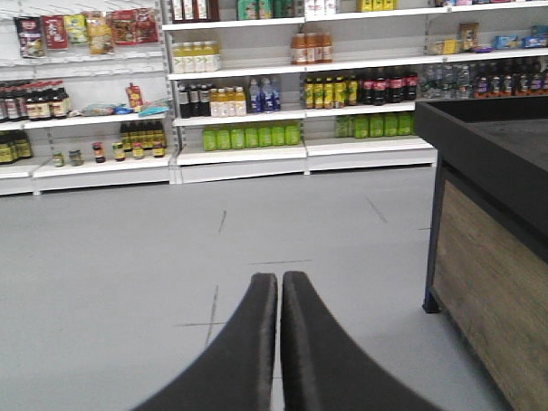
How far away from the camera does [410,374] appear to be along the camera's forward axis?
1.35m

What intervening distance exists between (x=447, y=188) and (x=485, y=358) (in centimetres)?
49.1

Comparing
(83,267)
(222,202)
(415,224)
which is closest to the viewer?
(83,267)

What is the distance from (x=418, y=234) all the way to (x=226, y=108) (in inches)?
59.48

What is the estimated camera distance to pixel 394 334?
152.0 centimetres

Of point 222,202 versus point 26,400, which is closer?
point 26,400

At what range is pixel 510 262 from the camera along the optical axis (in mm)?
1052

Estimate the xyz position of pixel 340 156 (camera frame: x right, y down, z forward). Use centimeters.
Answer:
(44.7, -33.5, 302.7)

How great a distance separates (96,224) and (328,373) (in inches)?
103.17

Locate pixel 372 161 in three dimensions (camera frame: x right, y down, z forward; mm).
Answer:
(676, -301, 3065)

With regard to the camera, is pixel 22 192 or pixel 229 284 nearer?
pixel 229 284

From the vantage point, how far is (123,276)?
6.437ft

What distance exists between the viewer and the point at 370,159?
10.019ft

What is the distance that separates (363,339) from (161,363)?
2.164ft

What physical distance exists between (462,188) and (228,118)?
197.7 centimetres

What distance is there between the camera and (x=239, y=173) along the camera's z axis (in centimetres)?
300.1

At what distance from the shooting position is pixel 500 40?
3028mm

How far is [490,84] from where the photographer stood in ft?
9.77

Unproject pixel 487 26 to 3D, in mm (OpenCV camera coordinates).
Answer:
(1476, -1239, 3084)

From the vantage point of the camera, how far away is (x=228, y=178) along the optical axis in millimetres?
2996

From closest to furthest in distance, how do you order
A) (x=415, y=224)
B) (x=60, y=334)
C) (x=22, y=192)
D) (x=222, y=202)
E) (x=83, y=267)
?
(x=60, y=334) < (x=83, y=267) < (x=415, y=224) < (x=222, y=202) < (x=22, y=192)

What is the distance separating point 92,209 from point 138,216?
1.119 ft
